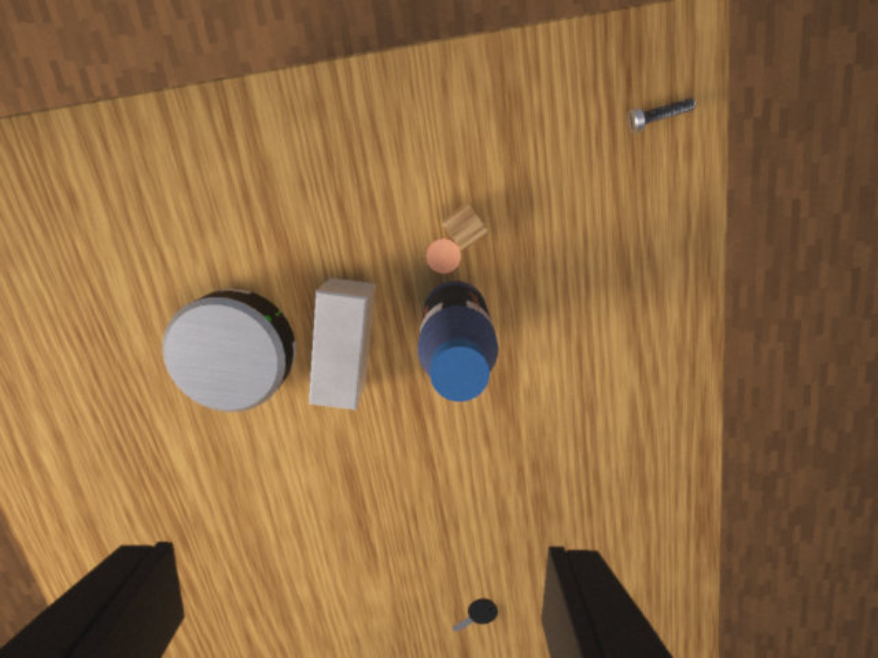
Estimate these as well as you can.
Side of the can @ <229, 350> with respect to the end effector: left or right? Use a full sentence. To grasp the can @ <229, 350>, the jaws have to slide left.
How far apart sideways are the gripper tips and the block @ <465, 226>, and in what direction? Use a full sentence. The lateral offset of the block @ <465, 226> from the gripper fingertips is 3.0 centimetres to the right.
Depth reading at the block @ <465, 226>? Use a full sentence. The block @ <465, 226> appears at a camera distance of 32.4 centimetres.
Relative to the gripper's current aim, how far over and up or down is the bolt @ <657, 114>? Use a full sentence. The lateral and vertical move bringing the gripper in line with the bolt @ <657, 114> is 15.1 centimetres to the right and 9.7 centimetres up.
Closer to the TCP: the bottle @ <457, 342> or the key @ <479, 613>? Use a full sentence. The fingertips lie closer to one of the bottle @ <457, 342> and the key @ <479, 613>: the bottle.
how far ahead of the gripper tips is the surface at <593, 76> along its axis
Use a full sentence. The approach-axis offset between the TCP and the surface at <593, 76> is 28.9 centimetres.
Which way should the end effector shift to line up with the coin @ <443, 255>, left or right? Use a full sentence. From the hand's current position, the coin @ <443, 255> is to the right.
